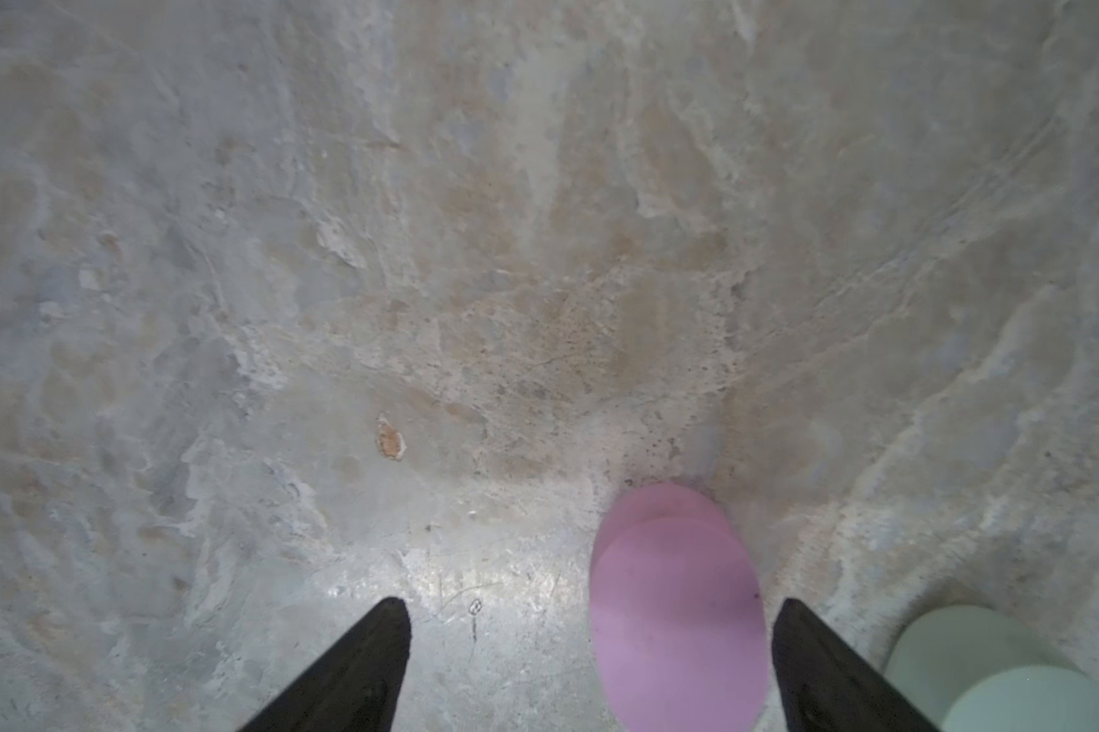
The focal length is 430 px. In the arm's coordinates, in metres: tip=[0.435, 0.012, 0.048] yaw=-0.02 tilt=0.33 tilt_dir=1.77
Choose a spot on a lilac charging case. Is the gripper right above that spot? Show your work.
Lilac charging case: at (680, 610)
Where the gripper would land: (584, 550)
Error right in the picture ≈ 0.024 m
Error up in the picture ≈ -0.001 m
Picture right, in the arm's axes = (cos(yaw), sin(yaw)) = (cos(-0.02), sin(-0.02)) = (1.000, -0.020)
Picture up, in the arm's axes = (-sin(yaw), cos(yaw)) = (0.020, 1.000)
Move = error right × picture right + error up × picture up = 0.024 × (1.000, -0.020) + (-0.001) × (0.020, 1.000) = (0.024, -0.001) m
New position = tip + move = (0.435, 0.012) + (0.024, -0.001) = (0.459, 0.011) m
Distance to move = √(0.024² + (-0.001)²) = 0.024 m
Lined up (within 0.02 m)? 0.024 ≥ 0.02, so no
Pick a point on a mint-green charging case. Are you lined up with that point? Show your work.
Mint-green charging case: at (984, 669)
Where the gripper would land: (584, 550)
Error right in the picture ≈ 0.096 m
Error up in the picture ≈ -0.013 m
Picture right, in the arm's axes = (cos(yaw), sin(yaw)) = (cos(-0.02), sin(-0.02)) = (1.000, -0.020)
Picture up, in the arm's axes = (-sin(yaw), cos(yaw)) = (0.020, 1.000)
Move = error right × picture right + error up × picture up = 0.096 × (1.000, -0.020) + (-0.013) × (0.020, 1.000) = (0.096, -0.015) m
New position = tip + move = (0.435, 0.012) + (0.096, -0.015) = (0.531, -0.003) m
Distance to move = √(0.096² + (-0.015)²) = 0.097 m
Lined up (within 0.02 m)? 0.097 ≥ 0.02, so no
